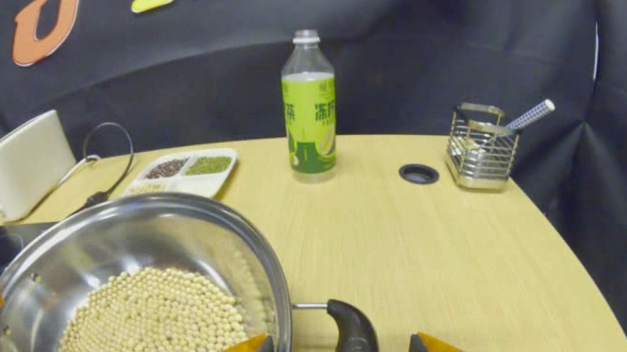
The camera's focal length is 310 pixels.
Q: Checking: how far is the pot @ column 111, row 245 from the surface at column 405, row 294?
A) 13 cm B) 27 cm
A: B) 27 cm
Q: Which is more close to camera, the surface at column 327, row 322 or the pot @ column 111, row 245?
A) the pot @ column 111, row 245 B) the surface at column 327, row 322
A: B) the surface at column 327, row 322
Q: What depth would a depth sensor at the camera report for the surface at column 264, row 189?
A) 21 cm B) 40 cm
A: B) 40 cm
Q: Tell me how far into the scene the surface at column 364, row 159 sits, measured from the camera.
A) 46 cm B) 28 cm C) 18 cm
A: A) 46 cm
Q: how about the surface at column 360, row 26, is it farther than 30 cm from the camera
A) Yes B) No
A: A) Yes
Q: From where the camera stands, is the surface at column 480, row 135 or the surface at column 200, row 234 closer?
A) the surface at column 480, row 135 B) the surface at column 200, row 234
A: B) the surface at column 200, row 234
